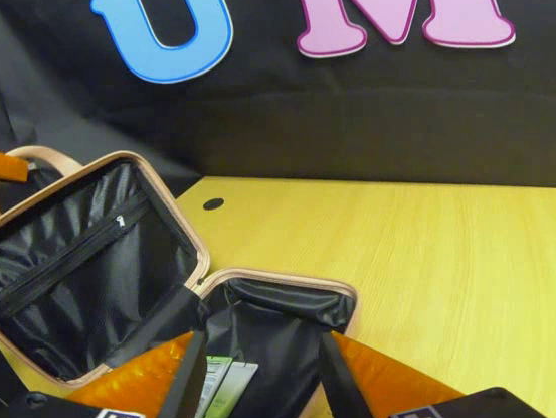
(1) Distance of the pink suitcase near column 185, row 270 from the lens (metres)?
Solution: approximately 0.420 metres
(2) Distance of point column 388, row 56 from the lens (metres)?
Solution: approximately 0.462 metres
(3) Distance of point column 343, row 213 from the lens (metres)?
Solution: approximately 0.620 metres
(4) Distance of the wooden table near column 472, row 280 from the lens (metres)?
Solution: approximately 0.403 metres
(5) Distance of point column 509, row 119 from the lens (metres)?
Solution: approximately 0.450 metres
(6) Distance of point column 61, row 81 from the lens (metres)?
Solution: approximately 0.626 metres
